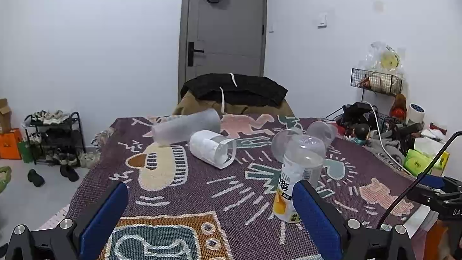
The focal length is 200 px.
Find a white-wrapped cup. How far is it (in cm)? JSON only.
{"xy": [208, 146], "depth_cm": 41.7}
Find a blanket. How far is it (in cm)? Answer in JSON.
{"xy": [199, 242], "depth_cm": 23.1}
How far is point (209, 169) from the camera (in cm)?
41.8
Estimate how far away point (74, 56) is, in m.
1.466
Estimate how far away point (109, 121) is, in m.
1.762
